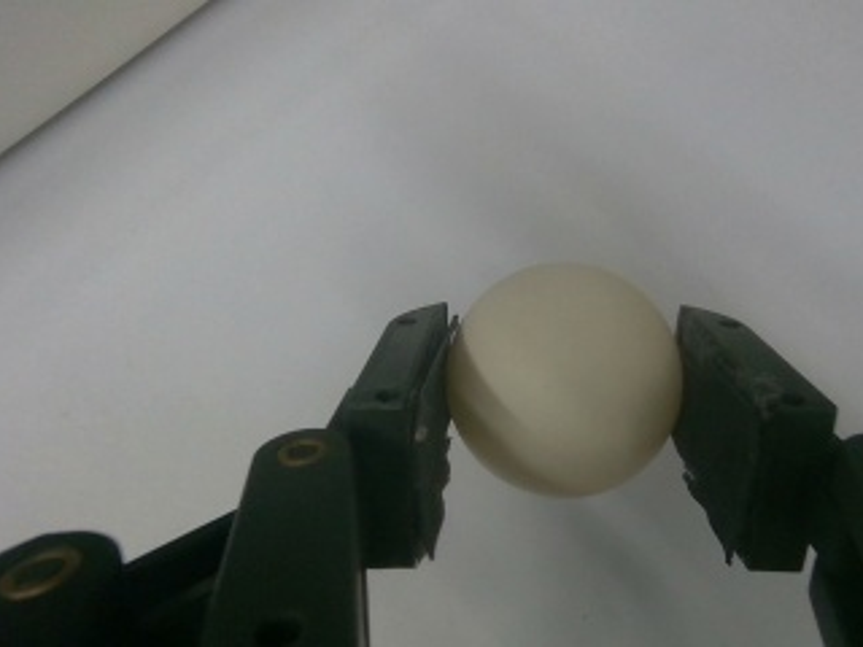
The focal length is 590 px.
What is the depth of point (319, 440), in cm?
7.2
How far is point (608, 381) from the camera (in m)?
0.09
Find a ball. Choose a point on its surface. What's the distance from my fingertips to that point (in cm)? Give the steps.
Where the fingertips would meet: at (549, 357), depth ≈ 11.2 cm
Ball: at (562, 394), depth ≈ 8.9 cm
Forward = object depth - fingertip depth = 8.9 - 11.2 = -2.3 cm
Right of the fingertips ≈ 0.0 cm
Down from the fingertips ≈ 0.4 cm
Distance = √(forward² + right² + down²) = √((-2.3)² + 0.0² + 0.4²) = 2.3 cm
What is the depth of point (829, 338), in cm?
17.9
